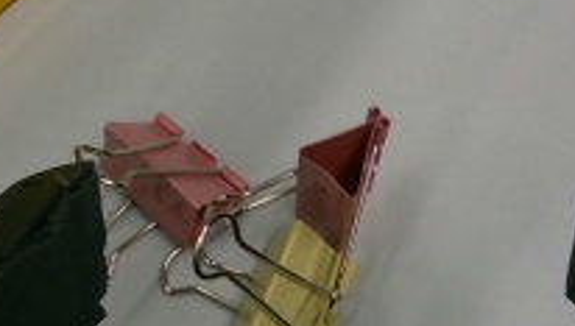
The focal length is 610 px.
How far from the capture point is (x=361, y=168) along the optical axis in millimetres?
170

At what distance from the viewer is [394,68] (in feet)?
0.741

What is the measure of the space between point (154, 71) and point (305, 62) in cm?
5.6

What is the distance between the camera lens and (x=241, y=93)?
219mm

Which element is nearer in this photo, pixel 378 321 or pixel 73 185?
pixel 73 185

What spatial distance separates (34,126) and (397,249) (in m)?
0.131

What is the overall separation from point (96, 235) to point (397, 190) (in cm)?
12.8

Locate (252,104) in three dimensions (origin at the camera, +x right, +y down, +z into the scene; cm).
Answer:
(-1.2, -2.1, 21.7)

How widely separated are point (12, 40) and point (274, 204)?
0.120m

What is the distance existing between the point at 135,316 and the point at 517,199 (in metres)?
0.129

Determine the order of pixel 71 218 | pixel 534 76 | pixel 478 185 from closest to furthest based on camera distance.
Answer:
pixel 71 218
pixel 478 185
pixel 534 76

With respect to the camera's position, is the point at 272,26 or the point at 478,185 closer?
the point at 478,185

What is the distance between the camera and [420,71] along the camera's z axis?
22.6 cm

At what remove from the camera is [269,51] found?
228 mm

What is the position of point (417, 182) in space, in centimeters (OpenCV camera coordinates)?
(4.3, 0.7, 20.4)

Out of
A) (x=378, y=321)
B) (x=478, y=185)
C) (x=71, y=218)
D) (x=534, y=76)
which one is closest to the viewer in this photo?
(x=71, y=218)

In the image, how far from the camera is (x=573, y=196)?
203 millimetres

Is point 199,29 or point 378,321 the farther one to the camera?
point 199,29

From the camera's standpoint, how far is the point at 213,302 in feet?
0.601

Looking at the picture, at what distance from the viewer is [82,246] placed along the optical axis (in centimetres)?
8.8

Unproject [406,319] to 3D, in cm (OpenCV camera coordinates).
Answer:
(3.6, 4.7, 18.2)

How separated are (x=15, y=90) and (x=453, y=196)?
15.9 centimetres

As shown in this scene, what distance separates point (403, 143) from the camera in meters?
0.211
